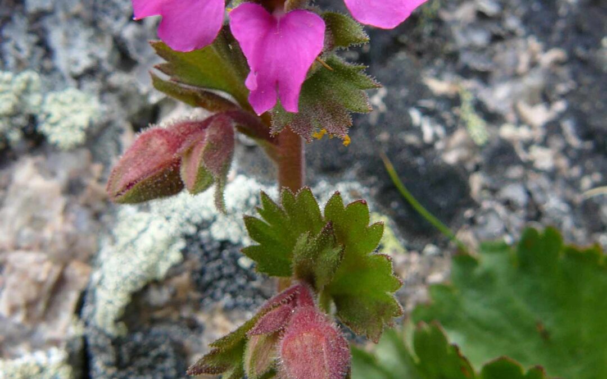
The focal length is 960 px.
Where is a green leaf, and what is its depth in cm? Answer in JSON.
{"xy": [328, 256], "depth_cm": 10.4}
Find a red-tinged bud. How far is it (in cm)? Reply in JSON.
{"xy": [208, 156], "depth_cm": 10.3}
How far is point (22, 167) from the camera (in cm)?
13.0
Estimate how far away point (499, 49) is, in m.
0.151
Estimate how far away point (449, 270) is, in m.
0.140
